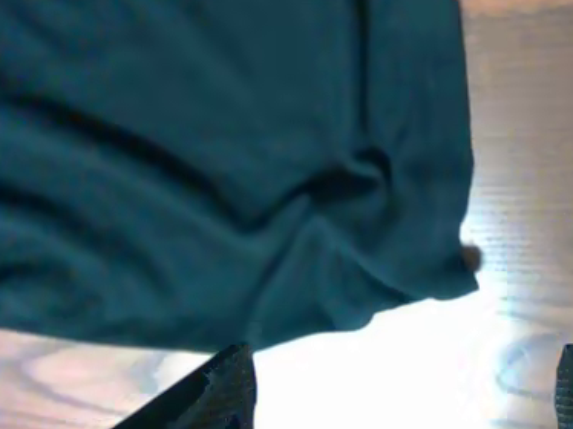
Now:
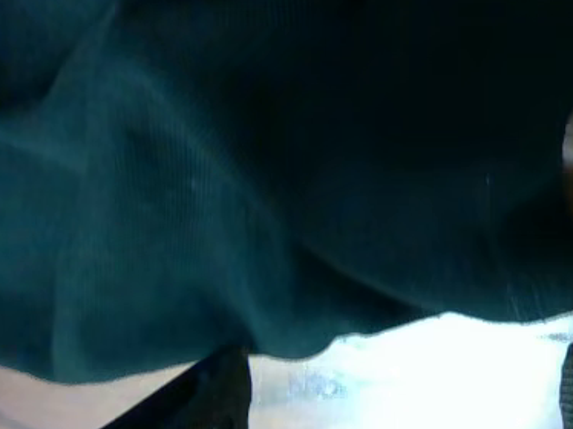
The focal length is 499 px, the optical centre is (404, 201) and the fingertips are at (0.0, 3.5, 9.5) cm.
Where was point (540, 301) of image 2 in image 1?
[454, 290]
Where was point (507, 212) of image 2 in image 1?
[442, 260]
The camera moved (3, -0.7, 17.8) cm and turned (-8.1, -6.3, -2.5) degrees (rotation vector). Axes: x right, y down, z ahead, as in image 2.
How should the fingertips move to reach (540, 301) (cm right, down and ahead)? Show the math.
Same point in image 1: (454, 290)
Lens distortion: small
Without the rotation = (454, 290) rotated by (8.1, 6.3, 2.5) degrees = (507, 223)
Parallax in y = 223 − 301 = -78 px
Pixels from centre = 223 − 201 = 22 px
Depth = (focal length × move down − pixels from centre × move ahead) ÷ parallax = (499 × (-0.7) − 22 × 17.8) ÷ (-78) = (-349.3 − 391.6) ÷ (-78) = -740.9 ÷ (-78) = 9.5 cm
Right of the camera = (x − centre x) × depth ÷ focal length = (540 − 404) × 9.5 ÷ 499 = 2.6 cm
Down from the camera = (y − centre y) × depth ÷ focal length = (301 − 201) × 9.5 ÷ 499 = 1.9 cm
Offset = (right, down, depth) − fingertips = (2.6, 1.9, 9.5) − (0.0, 3.5, 9.5) = (2.6, -1.6, 0.0) cm
If I closed now, would that point be between the fingertips? maybe
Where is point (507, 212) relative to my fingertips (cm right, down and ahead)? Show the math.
Same point in image 1: (442, 260)
Lens distortion: small, but there's too little parallax to triangulate reliably
Depth ≈ 9.4 cm
Right of the camera = (x − centre x) × depth ÷ focal length = (507 − 404) × 9.4 ÷ 499 = 1.9 cm
Down from the camera = (y − centre y) × depth ÷ focal length = (212 − 201) × 9.4 ÷ 499 = 0.2 cm
Offset = (right, down, depth) − fingertips = (1.9, 0.2, 9.4) − (0.0, 3.5, 9.5) = (1.9, -3.3, -0.1) cm
If I closed now, would that point be between the fingertips? no
